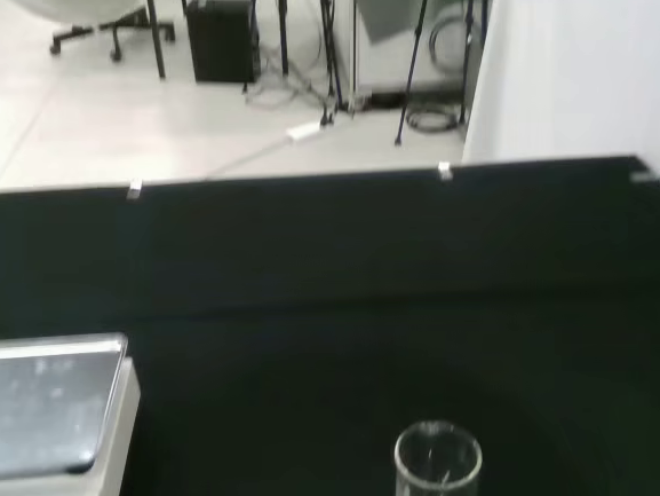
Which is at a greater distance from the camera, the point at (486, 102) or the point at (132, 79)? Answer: The point at (132, 79)
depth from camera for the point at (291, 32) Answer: 4.01 meters
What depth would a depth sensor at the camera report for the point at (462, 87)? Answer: 2.97 meters
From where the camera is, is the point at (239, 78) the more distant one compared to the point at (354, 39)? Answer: Yes
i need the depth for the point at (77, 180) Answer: 2.71 meters
